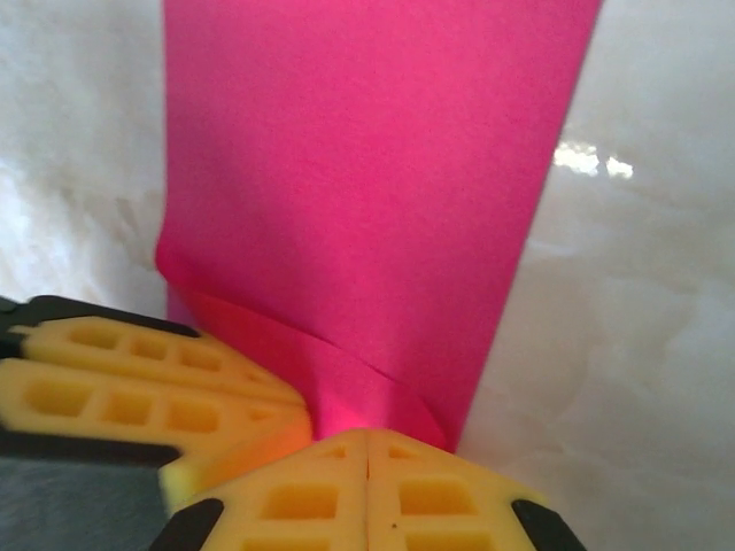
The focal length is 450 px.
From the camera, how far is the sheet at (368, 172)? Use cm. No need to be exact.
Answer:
8 centimeters
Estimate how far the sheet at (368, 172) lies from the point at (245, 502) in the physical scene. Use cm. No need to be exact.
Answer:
6 centimeters
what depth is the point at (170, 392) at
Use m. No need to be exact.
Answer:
0.09 meters
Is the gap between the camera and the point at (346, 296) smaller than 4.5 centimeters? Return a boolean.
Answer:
false
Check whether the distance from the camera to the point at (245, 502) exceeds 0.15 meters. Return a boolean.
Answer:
false
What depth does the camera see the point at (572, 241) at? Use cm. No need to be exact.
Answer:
7 centimeters
